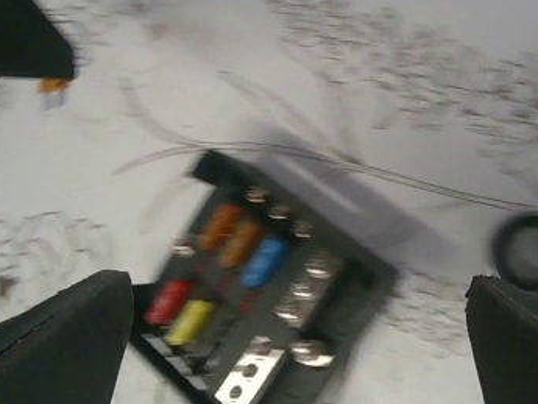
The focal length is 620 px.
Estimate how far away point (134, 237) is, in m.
0.291
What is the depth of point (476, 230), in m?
0.228
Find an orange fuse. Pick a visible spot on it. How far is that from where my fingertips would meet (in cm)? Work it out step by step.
Where the fingertips would meet: at (284, 288), depth: about 14.9 cm
Orange fuse: at (248, 233), depth: about 22.9 cm
Ahead = object depth - fingertip depth = 22.9 - 14.9 = 8.0 cm
Right of the fingertips: about -1.6 cm
Down from the fingertips: about -1.1 cm
Distance = sqrt(ahead^2 + right^2 + down^2) = sqrt(8.0^2 + (-1.6)^2 + (-1.1)^2) = 8.2 cm
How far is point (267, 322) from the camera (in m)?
0.229
